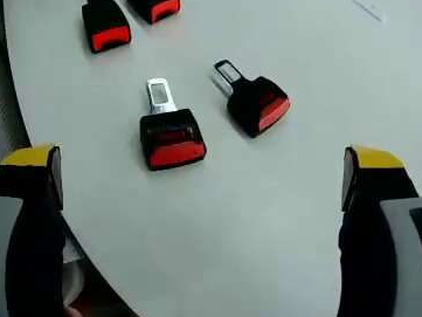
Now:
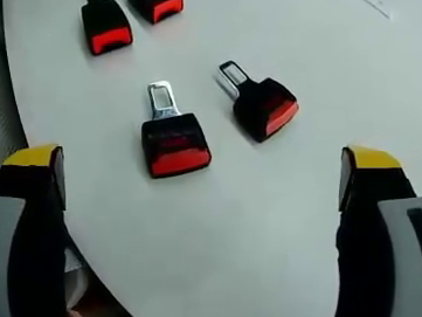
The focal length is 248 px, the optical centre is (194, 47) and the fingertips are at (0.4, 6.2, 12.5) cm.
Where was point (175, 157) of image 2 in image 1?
[172, 149]
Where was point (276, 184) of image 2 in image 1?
[270, 178]
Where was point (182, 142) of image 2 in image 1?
[179, 135]
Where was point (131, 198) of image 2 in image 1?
[129, 191]
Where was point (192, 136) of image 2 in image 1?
[188, 130]
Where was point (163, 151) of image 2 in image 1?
[160, 144]
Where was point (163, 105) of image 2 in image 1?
[160, 101]
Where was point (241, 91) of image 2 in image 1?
[235, 89]
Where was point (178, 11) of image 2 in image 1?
[175, 11]
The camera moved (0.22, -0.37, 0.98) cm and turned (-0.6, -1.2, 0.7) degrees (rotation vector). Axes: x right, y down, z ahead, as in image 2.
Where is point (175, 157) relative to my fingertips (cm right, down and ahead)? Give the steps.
Same point in image 1: (172, 149)
Lens distortion: small
Corrected for the turn = (172, 149) rotated by (0.6, 1.2, -0.7) degrees = (179, 146)
Parallax in y = 146 − 157 = -11 px
Pixels from centre = 146 − 47 = 99 px
Depth = (focal length × move down − pixels from centre × move ahead) ÷ parallax = (248 × (-0.37) − 99 × 0.98) ÷ (-11) = (-91.76 − 97.02) ÷ (-11) = -188.78 ÷ (-11) = 17.2 cm
Right of the camera ≈ -1.4 cm
Down from the camera ≈ 8.2 cm
Offset = (right, down, depth) − fingertips = (-1.4, 8.2, 17.2) − (0.4, 6.2, 12.5) = (-1.8, 2.0, 4.7) cm
Between the fingers? no
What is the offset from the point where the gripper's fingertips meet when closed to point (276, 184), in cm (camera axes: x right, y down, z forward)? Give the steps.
Same point in image 1: (270, 178)
Lens distortion: too large to triangulate
Depth ≈ 18.3 cm
Right of the camera ≈ 7.1 cm
Down from the camera ≈ 11.9 cm
Offset = (right, down, depth) − fingertips = (7.1, 11.9, 18.3) − (0.4, 6.2, 12.5) = (6.7, 5.7, 5.8) cm
Between the fingers? no
